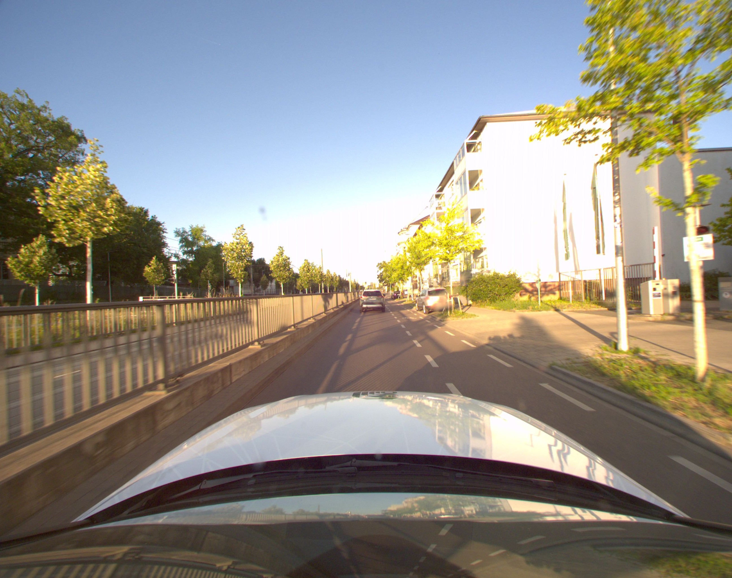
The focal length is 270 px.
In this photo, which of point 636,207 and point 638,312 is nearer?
point 638,312

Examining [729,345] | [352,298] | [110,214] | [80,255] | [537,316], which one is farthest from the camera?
[80,255]

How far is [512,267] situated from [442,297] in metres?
6.83

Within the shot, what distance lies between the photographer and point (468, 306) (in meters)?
19.5

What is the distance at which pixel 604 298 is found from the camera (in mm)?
15789

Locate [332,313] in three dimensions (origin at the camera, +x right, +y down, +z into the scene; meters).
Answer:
(-2.01, 1.35, 14.13)

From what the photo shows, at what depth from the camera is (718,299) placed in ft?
31.3

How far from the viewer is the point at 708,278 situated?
728 inches

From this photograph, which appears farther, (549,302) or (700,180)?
(549,302)

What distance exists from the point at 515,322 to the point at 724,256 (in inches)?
832

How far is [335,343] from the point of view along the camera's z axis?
8.05 meters

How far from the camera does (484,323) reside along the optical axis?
36.5 feet

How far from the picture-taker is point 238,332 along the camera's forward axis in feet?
15.7

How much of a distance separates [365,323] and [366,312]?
598 cm

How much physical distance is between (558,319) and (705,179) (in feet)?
26.8

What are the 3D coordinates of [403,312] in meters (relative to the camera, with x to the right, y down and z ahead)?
(2.35, 1.76, 19.55)

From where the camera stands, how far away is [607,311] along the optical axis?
12.0 m

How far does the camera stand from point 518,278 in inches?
702

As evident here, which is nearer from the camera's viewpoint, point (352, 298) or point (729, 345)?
point (729, 345)

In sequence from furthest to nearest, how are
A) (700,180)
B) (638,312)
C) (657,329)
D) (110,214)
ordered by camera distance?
1. (638,312)
2. (110,214)
3. (657,329)
4. (700,180)

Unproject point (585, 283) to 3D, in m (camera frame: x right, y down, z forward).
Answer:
(15.67, -0.30, 20.08)

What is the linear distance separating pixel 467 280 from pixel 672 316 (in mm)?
11538

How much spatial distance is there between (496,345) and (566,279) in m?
16.7
